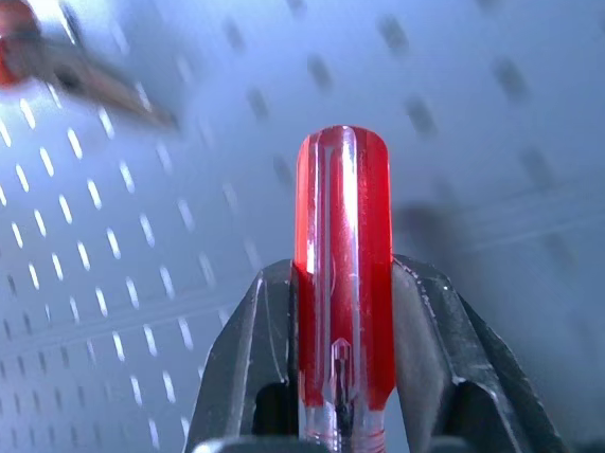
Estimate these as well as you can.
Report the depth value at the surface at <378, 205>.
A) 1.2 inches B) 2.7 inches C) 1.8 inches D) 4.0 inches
D) 4.0 inches
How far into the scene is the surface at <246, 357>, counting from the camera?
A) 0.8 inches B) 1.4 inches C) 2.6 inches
C) 2.6 inches
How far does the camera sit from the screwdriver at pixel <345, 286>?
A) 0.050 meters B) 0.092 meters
B) 0.092 meters
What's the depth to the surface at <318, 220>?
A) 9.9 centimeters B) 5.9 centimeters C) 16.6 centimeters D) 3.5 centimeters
A) 9.9 centimeters
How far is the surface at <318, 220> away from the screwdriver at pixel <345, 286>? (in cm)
1.8 centimeters
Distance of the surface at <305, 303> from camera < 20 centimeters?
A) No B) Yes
B) Yes
